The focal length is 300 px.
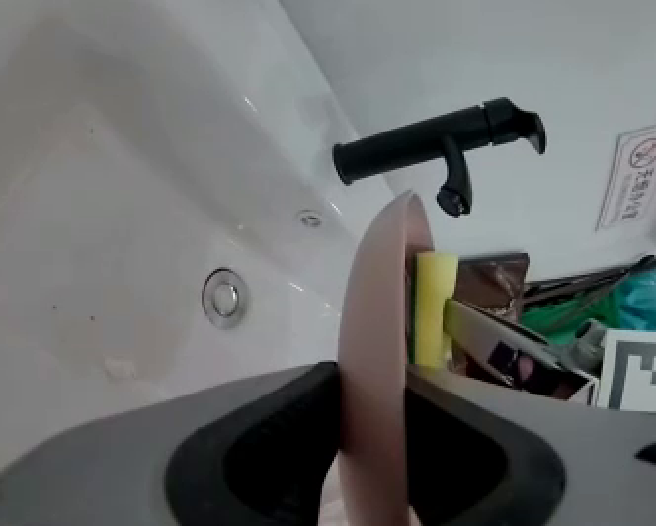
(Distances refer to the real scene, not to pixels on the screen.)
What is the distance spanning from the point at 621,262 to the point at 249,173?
2.837 feet

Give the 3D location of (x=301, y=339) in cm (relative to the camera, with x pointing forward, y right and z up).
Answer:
(39.9, -3.6, -10.2)

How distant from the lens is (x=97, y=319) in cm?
18.9

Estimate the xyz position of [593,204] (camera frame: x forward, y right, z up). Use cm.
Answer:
(41.8, 48.4, 9.3)

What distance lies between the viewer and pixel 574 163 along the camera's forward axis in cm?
35.3

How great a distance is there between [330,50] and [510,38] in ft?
0.657

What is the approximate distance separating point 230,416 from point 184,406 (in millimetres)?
15

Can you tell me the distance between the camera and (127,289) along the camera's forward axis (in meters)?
0.213

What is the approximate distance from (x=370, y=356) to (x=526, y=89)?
0.371 metres

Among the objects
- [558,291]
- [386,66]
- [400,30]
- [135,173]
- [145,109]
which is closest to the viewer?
[145,109]

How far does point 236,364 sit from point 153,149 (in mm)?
220

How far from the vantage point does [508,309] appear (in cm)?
59.0

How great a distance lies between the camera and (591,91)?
254mm

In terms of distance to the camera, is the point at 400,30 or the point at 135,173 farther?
the point at 400,30

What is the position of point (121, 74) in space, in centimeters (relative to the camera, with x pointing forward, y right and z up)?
(16.2, -14.7, 12.5)

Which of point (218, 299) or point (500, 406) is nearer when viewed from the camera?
point (500, 406)

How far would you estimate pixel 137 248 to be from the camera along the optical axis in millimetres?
222

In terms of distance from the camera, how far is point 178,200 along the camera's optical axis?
25.7cm

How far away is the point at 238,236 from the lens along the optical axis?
0.315 meters

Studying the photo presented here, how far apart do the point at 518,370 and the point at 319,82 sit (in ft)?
1.016

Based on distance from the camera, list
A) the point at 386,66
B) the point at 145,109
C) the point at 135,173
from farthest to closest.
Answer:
1. the point at 386,66
2. the point at 135,173
3. the point at 145,109

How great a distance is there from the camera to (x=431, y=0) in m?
0.214

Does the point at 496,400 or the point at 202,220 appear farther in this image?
the point at 202,220
